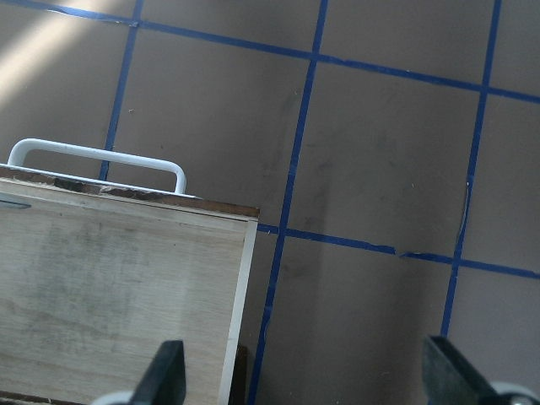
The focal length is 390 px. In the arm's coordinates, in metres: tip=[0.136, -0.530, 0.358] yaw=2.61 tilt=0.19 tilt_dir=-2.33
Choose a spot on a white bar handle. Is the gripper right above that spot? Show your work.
White bar handle: pixel (23, 147)
Going straight down, the gripper lands at: (272, 269)
Offset right in the picture ≈ -0.236 m
Offset up in the picture ≈ 0.131 m
Picture right, in the arm's axes = (cos(yaw), sin(yaw)) = (cos(2.61), sin(2.61)) = (-0.862, 0.507)
Picture up, in the arm's axes = (-sin(yaw), cos(yaw)) = (-0.507, -0.862)
Move = offset right * picture right + offset up * picture up = -0.236 * (-0.862, 0.507) + 0.131 * (-0.507, -0.862) = (0.137, -0.233) m
New position = tip + move = (0.136, -0.530) + (0.137, -0.233) = (0.273, -0.763) m
Distance to move = sqrt(0.137^2 + (-0.233)^2) = 0.270 m
Lined up (within 0.02 m)? 0.270 >= 0.02, so no
